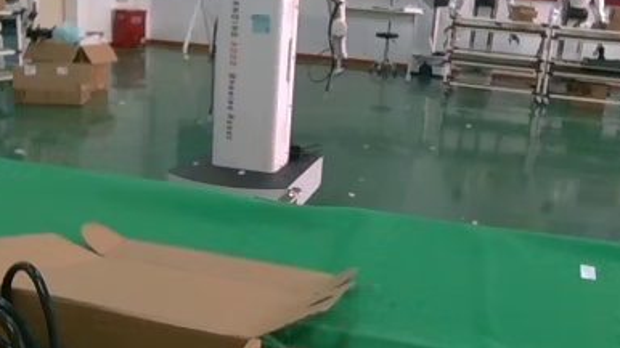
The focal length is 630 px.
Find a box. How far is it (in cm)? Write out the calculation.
Location: (61, 74)
Edges: (15, 71), (108, 74)
Size in the image = √((108 − 15)² + (74 − 71)²) = 93 px
Physical size ≈ 69.3 cm
Depth = focal length × physical size / size in the image = 630 × 69.3 / 93 = 469.5 cm
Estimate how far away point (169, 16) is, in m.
7.295
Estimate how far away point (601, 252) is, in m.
0.740
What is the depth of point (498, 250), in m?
0.729
